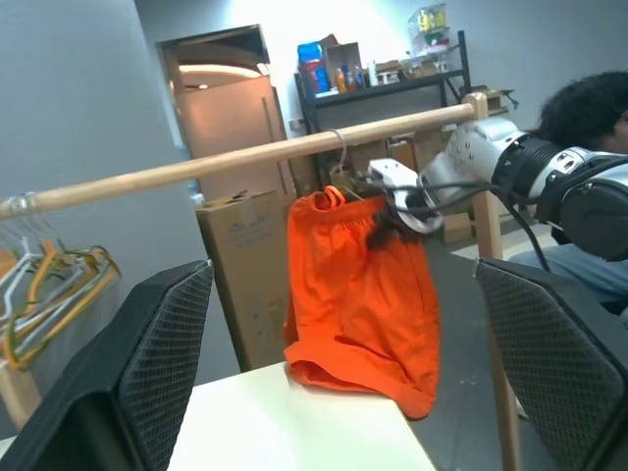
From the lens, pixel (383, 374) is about 48.1 centimeters away.
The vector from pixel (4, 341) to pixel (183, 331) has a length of 50.7 centimeters.
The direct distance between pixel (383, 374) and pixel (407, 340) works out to 5.4 centimeters.
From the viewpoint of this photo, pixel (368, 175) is 48.2 centimeters away.
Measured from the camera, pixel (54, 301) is 54.1 centimeters away.
